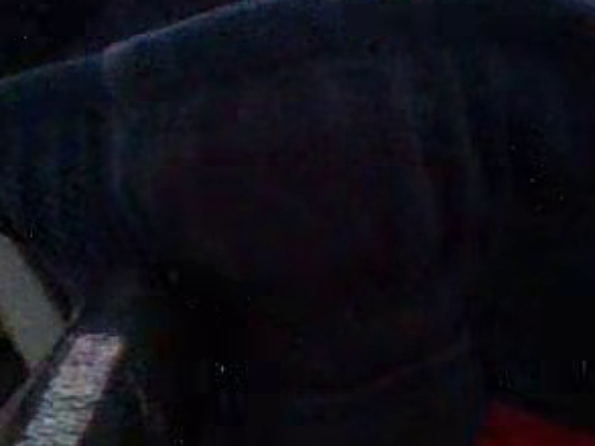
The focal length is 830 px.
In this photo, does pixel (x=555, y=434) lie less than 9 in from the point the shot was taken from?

yes

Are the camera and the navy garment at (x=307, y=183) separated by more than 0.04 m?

yes

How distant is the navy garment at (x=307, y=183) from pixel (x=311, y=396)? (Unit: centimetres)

About 2.7 cm.

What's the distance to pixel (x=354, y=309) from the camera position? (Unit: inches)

I'd estimate 3.3 in.

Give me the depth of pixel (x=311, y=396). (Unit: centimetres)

Its depth is about 9.0 cm.

